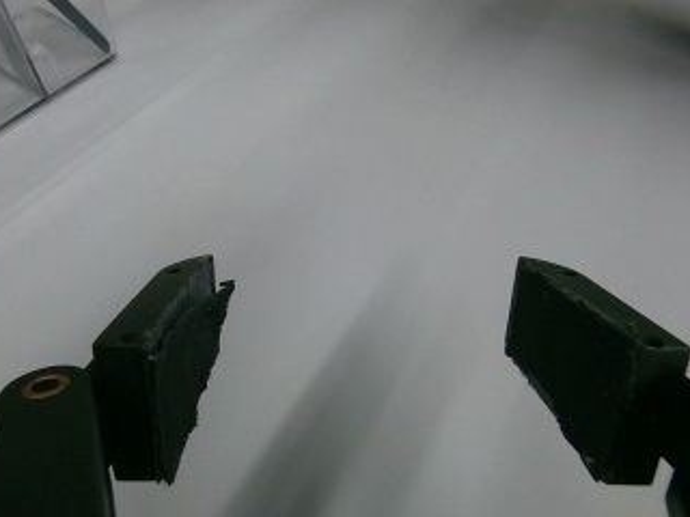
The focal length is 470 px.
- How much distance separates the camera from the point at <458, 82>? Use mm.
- The point at <458, 82> sits 243 millimeters from the camera.
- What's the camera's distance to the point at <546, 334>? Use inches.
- The point at <546, 334> is at a depth of 3.5 inches.
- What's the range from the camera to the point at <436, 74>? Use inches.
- In this image, the depth of the point at <436, 74> is roughly 9.6 inches.
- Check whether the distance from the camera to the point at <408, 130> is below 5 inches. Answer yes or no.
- No.
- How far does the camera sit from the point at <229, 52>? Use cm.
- In camera coordinates, the point at <229, 52> has a depth of 22.9 centimeters.
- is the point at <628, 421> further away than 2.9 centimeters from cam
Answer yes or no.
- Yes.
